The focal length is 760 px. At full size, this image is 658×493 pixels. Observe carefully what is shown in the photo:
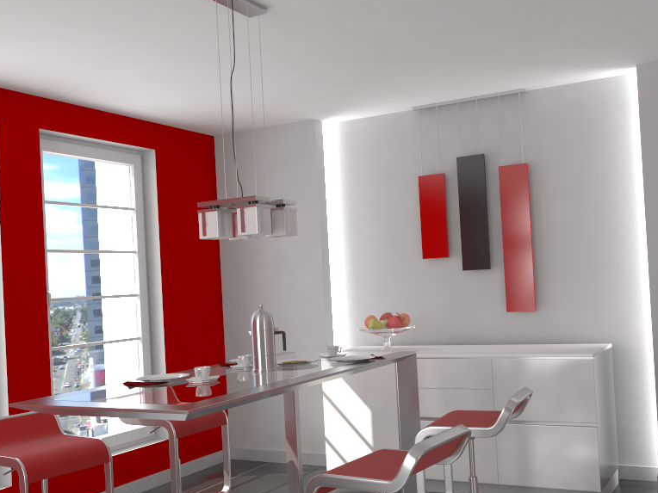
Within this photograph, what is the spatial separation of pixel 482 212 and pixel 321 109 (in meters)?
1.35

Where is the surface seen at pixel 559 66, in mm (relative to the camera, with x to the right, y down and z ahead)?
(1398, -1092, 4604)

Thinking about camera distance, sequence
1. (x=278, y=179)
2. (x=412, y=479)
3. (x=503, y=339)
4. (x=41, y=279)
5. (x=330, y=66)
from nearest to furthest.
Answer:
(x=412, y=479), (x=330, y=66), (x=41, y=279), (x=503, y=339), (x=278, y=179)

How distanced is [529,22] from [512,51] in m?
0.47

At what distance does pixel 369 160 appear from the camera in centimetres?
577

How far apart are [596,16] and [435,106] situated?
1796 mm

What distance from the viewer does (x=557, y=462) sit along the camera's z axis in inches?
171

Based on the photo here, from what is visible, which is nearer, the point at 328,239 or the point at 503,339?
the point at 503,339

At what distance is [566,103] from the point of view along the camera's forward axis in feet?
16.5

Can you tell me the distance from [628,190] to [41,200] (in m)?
3.67

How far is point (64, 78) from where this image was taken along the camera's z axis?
4.44 m

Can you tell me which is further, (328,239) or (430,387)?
(328,239)

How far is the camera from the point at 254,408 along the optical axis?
601 cm

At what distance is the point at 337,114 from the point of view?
5663 mm

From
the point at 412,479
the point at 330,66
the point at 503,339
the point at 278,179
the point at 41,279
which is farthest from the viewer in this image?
the point at 278,179

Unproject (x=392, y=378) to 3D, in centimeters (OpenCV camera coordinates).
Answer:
(41, 86, 489)

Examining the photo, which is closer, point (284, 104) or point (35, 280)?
point (35, 280)

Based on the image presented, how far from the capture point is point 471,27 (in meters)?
3.83

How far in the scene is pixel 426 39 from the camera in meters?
3.98

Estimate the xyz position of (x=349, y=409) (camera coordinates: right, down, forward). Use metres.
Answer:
(0.14, 1.09, 5.05)

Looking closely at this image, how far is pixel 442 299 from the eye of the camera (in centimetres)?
545

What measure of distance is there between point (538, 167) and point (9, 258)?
3375 millimetres

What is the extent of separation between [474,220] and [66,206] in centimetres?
272
